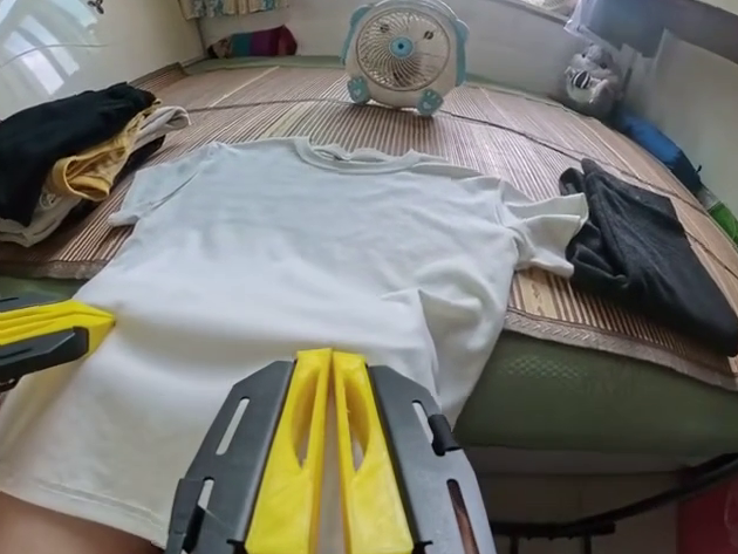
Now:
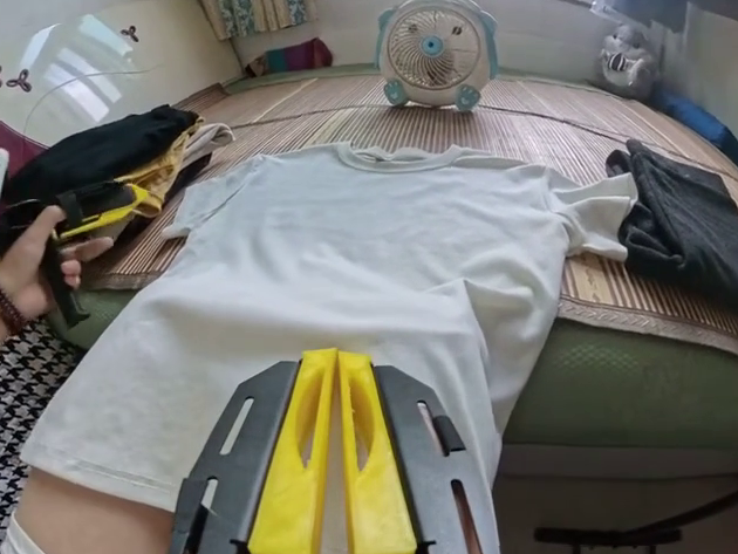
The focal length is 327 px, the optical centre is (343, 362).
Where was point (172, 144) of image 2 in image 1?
[126, 125]
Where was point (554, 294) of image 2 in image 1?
[502, 307]
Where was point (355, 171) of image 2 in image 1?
[313, 168]
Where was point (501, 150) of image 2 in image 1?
[459, 159]
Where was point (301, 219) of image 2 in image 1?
[255, 215]
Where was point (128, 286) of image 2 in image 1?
[71, 275]
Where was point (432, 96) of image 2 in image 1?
[395, 97]
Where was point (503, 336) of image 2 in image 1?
[452, 346]
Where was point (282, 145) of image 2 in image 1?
[239, 134]
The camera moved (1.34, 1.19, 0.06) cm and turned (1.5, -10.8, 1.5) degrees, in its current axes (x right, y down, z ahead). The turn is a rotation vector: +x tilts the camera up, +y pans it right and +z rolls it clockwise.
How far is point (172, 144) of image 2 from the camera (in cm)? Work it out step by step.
Match in image 1: (126, 125)
Lens distortion: too large to triangulate
Depth ≈ 48.7 cm
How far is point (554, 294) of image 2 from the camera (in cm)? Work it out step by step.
Match in image 1: (502, 307)
Lens distortion: too large to triangulate
Depth ≈ 27.1 cm
